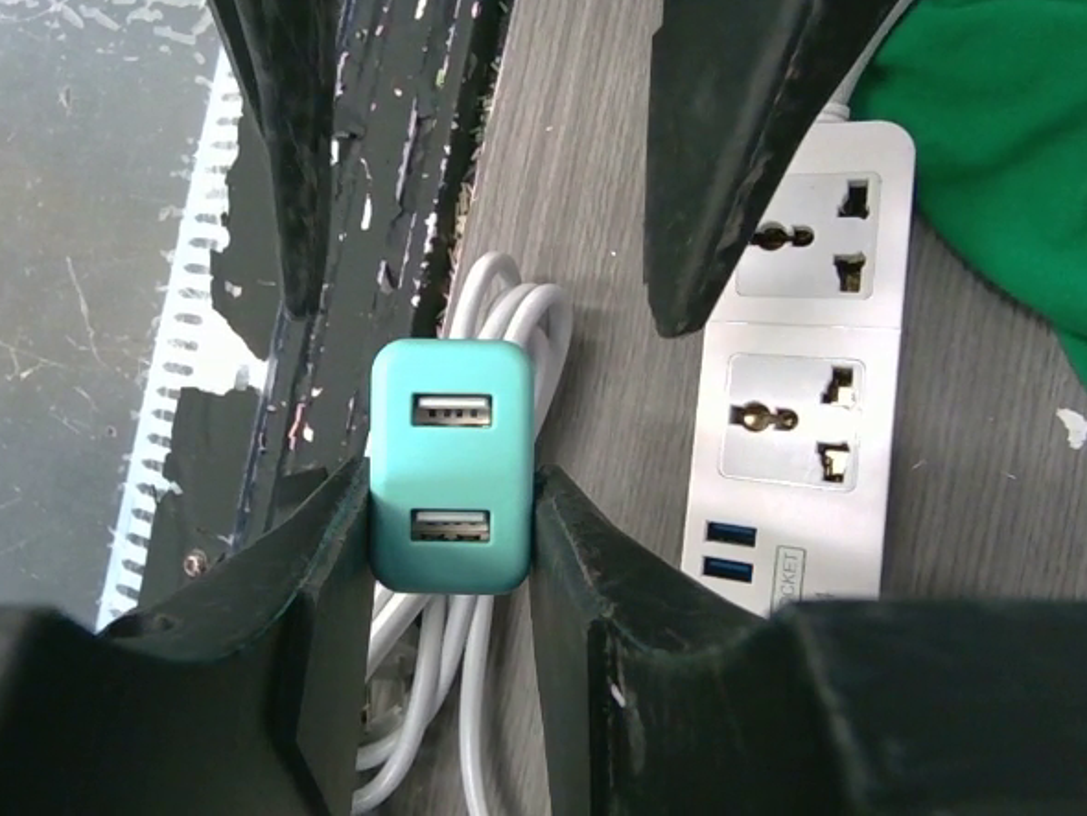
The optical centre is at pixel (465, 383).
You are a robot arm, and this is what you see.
**What is the 3D position of the plug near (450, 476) relative to the camera, given as x, y, z in meters with axes x right, y down, z forward?**
[-0.002, 0.014, 0.123]

**How is the white power strip positioned relative to the camera? Give its x, y, z in meters, where the axes are x right, y down, z forward.**
[0.087, 0.000, 0.207]

